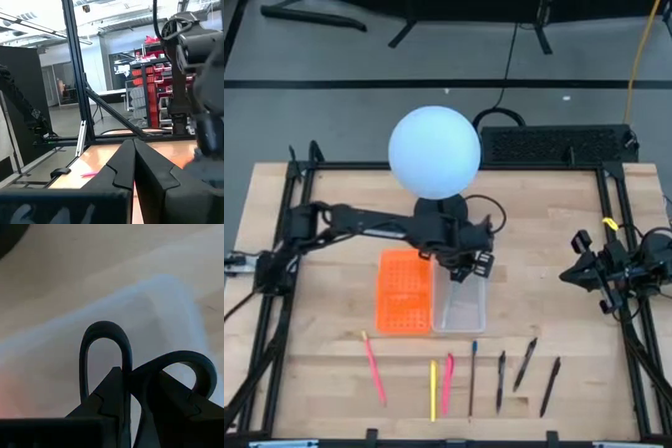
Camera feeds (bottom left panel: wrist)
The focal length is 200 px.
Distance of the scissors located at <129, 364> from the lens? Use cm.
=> About 10.2 centimetres.
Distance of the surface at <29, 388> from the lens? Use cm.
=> About 13.1 centimetres.
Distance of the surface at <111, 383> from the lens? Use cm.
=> About 8.3 centimetres.
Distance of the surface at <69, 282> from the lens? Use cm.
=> About 12.8 centimetres.
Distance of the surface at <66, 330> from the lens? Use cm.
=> About 13.1 centimetres.
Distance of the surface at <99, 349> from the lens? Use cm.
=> About 14.0 centimetres.
